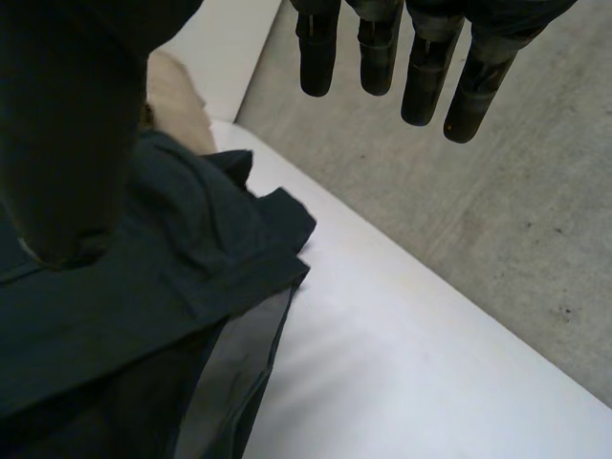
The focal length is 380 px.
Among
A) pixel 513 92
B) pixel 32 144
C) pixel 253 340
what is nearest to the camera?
pixel 32 144

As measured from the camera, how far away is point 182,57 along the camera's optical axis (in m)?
0.745

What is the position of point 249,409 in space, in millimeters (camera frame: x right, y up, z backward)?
(-35, -121, -248)

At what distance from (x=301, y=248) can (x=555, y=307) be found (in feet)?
1.291

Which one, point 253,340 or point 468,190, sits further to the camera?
point 468,190

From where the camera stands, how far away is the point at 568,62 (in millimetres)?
531

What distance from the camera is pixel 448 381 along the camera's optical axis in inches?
15.44

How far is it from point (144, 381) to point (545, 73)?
2.099 feet

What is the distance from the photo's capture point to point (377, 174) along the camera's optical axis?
0.725 metres

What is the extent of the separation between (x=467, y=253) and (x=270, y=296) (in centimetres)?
41.8

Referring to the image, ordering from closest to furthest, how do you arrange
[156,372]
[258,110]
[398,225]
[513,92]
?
[156,372]
[513,92]
[398,225]
[258,110]

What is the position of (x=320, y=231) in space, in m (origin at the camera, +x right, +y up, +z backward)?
(0.028, -0.008, -0.580)

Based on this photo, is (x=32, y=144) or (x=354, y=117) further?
(x=354, y=117)

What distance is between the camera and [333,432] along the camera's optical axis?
0.271 m

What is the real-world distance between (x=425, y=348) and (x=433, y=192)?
0.321 m

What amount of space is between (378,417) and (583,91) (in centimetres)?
52.6

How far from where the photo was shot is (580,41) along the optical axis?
52.1cm

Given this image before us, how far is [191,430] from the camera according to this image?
0.722 ft

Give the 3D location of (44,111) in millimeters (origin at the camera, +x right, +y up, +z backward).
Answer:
(-44, 20, -63)

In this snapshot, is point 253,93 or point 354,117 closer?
point 354,117

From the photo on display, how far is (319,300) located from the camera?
41.0cm

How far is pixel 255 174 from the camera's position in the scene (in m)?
0.675

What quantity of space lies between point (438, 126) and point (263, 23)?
45.9 cm
